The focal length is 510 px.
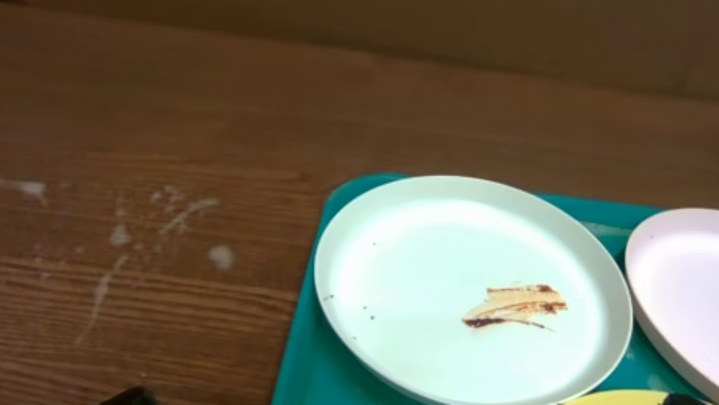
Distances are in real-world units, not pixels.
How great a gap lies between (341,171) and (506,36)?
293 mm

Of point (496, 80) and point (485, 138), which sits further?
point (496, 80)

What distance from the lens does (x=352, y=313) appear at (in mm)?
287

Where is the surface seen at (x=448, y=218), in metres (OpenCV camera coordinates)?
(0.063, 0.012, 0.354)

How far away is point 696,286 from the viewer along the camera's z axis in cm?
31.5

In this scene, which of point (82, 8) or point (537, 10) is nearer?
point (537, 10)

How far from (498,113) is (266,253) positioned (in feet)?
0.944

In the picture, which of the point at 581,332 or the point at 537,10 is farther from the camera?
the point at 537,10

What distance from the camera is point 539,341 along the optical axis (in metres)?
0.276

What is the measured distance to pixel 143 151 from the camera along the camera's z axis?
1.356 feet

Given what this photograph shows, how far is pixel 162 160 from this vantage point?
405 mm

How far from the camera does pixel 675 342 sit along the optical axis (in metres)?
0.277

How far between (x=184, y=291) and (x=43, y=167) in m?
0.172

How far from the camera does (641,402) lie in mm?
230

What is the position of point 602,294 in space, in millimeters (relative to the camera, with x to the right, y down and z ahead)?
(149, 56, 298)

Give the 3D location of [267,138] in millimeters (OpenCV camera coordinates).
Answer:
(-75, -52, 439)

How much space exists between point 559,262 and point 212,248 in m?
0.225

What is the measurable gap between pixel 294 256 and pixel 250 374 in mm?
88

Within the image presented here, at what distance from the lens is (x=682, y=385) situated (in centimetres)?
25.7

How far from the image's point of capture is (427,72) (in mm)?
564

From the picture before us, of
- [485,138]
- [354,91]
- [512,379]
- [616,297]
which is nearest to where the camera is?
[512,379]

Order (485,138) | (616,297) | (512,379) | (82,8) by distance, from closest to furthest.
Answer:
(512,379) → (616,297) → (485,138) → (82,8)

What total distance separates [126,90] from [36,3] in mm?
283
